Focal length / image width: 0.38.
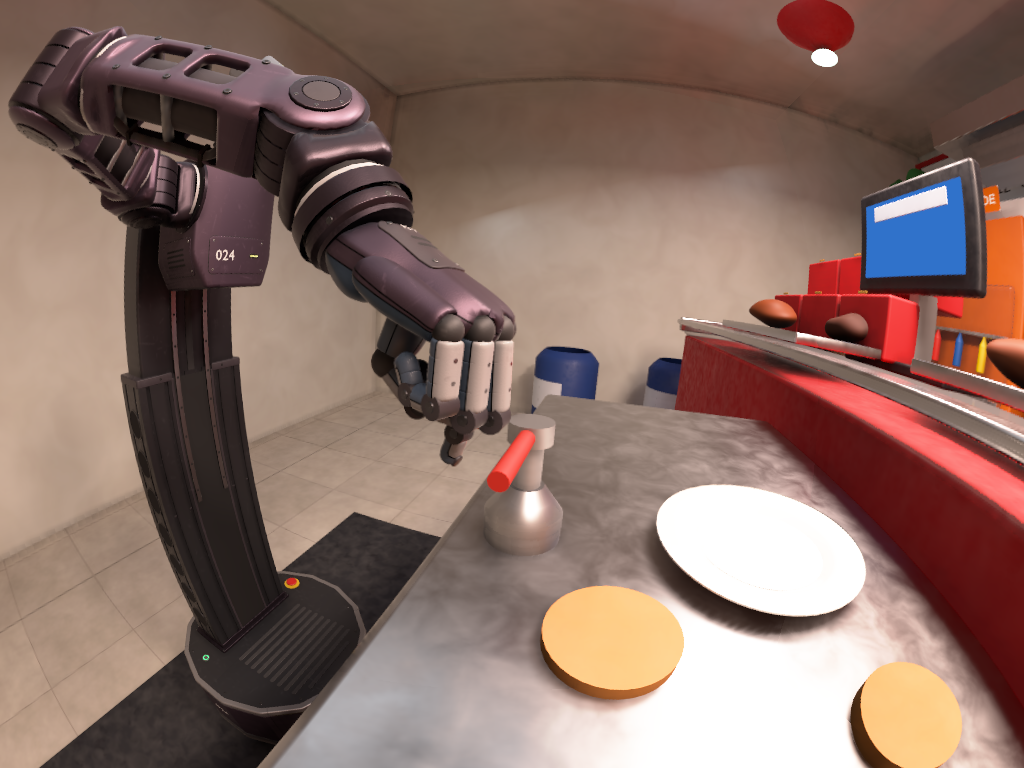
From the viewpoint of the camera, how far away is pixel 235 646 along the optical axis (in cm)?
64.1

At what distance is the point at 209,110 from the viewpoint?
0.13 m

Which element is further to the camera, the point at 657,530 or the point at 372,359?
the point at 657,530

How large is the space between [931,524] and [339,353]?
12.458ft

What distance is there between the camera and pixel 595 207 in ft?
10.27

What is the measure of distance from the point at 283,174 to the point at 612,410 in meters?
0.81

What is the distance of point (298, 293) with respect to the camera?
8.923ft

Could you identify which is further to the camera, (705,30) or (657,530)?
(705,30)

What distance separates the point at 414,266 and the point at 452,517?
1.87 m

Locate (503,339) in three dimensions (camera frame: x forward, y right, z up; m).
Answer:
(0.172, -0.004, 0.020)

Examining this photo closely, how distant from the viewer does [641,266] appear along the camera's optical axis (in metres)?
3.14

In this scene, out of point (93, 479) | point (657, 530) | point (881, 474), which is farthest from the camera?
point (93, 479)

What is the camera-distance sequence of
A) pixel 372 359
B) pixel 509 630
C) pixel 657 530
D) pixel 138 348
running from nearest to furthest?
pixel 372 359 → pixel 509 630 → pixel 657 530 → pixel 138 348

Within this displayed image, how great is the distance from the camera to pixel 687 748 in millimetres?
144

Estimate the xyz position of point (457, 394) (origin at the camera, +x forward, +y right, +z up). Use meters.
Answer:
(0.155, -0.022, -0.004)

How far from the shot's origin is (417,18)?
198.2 centimetres

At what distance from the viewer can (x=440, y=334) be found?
14.3cm

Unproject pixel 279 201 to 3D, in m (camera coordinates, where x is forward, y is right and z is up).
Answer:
(0.169, -0.126, 0.099)

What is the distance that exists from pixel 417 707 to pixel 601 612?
153 mm

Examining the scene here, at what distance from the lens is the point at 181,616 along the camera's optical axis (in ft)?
2.82

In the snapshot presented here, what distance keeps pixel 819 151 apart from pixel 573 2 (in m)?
2.62

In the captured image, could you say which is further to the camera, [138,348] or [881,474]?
[138,348]

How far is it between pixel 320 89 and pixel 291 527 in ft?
6.23
